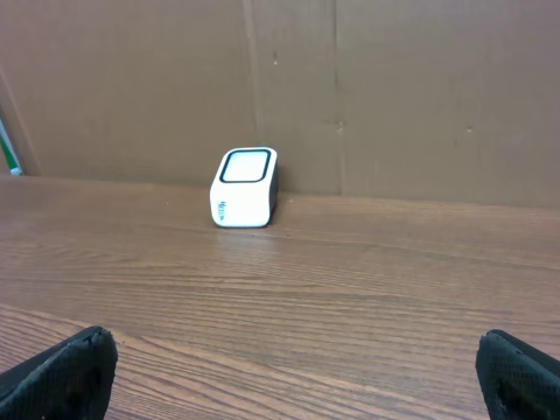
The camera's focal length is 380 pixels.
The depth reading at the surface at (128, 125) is 78.7 centimeters.
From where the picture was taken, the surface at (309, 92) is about 60.6 centimeters away.
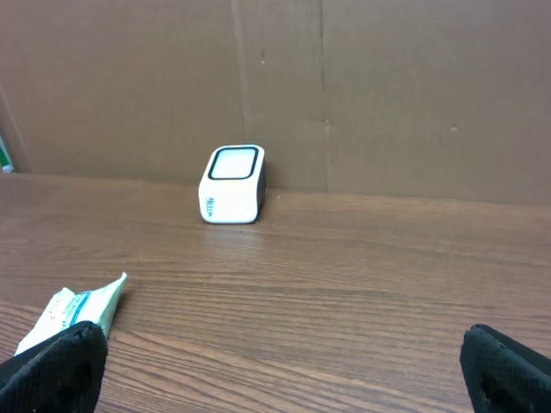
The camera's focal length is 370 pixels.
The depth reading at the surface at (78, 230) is 60.5 centimeters.
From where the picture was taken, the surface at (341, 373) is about 30.9 centimeters away.
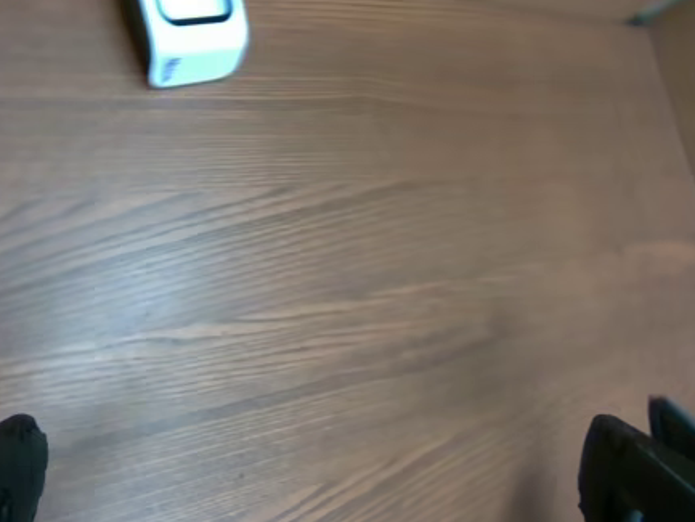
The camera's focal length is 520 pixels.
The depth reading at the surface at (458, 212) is 63.5 centimeters.
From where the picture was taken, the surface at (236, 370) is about 45.7 centimeters away.
